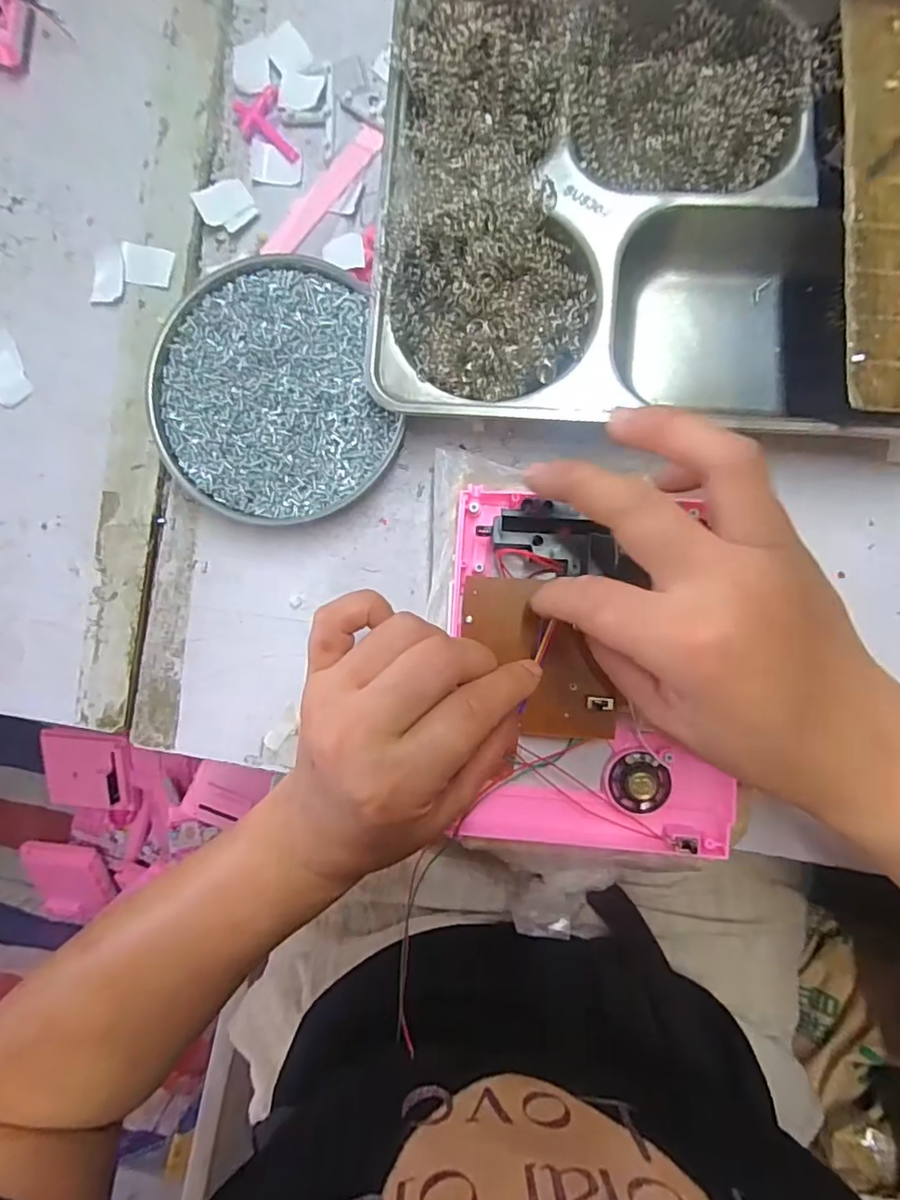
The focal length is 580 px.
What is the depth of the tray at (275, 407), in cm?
30.9
